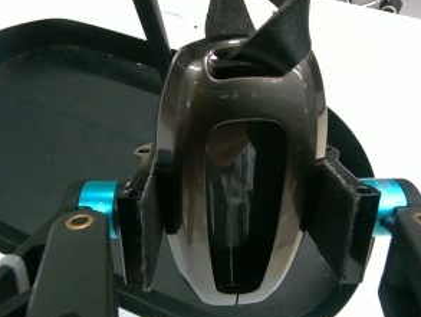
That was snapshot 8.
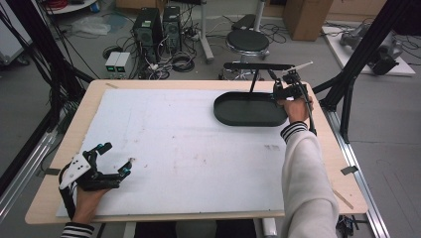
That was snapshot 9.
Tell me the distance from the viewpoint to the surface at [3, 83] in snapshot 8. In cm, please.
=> It's 23.6 centimetres away.
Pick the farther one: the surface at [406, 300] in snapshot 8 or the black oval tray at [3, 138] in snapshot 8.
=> The black oval tray at [3, 138] in snapshot 8 sits farther back.
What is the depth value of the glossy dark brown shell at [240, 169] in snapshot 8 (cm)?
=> Estimated at 8.3 centimetres.
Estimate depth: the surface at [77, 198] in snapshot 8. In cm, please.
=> It's 7.8 centimetres away.
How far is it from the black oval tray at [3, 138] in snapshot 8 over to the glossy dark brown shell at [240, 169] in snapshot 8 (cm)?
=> My estimate is 21.1 centimetres.
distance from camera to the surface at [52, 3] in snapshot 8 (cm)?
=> Depth: 26.4 centimetres.
